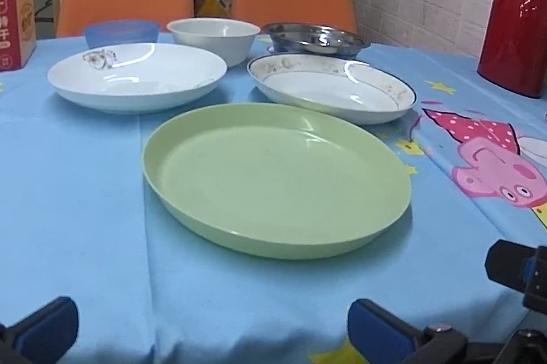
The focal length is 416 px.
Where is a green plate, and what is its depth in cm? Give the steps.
Position in the image: (277, 178)
Edges: (143, 161), (410, 202)
Span in pixels = √((410 - 143)² + (202 - 161)²) = 270 px
Actual span ≈ 17.5 cm
Distance = focal length × actual span / span in pixels = 416 × 17.5 / 270 = 27.0 cm
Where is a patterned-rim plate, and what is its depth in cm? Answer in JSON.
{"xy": [333, 87], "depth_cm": 44.4}
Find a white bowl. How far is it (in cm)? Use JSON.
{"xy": [213, 37], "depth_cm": 44.4}
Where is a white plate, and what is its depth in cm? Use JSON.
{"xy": [137, 76], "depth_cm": 45.0}
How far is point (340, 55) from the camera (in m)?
0.476
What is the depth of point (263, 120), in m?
0.347
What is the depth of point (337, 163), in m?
0.304
